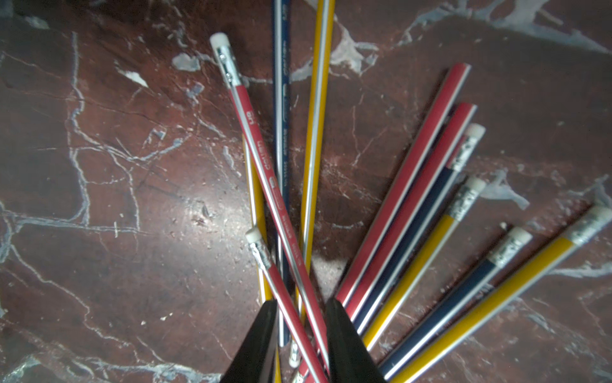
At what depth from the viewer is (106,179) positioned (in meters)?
0.117

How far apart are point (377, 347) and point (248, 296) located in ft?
0.270

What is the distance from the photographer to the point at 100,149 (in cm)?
11.3

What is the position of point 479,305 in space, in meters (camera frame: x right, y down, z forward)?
(0.094, 0.057, 0.112)

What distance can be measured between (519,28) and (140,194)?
0.188 metres

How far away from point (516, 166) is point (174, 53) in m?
0.164

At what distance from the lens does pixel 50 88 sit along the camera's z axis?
107 mm

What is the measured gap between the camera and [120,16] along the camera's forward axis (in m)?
0.097

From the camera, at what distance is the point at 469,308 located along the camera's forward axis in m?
0.116

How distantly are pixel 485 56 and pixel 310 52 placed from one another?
73 millimetres

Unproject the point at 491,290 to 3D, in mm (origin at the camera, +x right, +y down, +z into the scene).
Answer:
(101, 50, 113)

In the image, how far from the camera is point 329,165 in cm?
10.5

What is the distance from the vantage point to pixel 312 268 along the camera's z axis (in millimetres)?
119

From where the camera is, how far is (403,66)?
0.303ft

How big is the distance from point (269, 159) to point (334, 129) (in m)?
0.033

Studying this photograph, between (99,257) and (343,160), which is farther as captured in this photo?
(99,257)

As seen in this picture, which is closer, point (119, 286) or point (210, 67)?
point (210, 67)

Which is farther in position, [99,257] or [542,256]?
[99,257]

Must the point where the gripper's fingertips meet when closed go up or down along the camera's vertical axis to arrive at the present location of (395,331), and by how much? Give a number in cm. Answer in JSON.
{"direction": "down", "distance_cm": 2.6}

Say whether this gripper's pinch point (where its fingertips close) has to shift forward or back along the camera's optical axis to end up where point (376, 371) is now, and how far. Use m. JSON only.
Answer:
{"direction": "back", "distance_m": 0.036}

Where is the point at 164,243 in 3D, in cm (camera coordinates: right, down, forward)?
(-7.8, 2.9, 12.4)

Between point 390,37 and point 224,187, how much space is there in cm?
10.0

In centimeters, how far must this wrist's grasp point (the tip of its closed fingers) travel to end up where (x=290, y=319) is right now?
2.4

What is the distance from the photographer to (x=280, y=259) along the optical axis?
0.381ft

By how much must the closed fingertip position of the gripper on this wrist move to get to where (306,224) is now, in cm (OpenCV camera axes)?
(0.2, -3.4, 1.4)
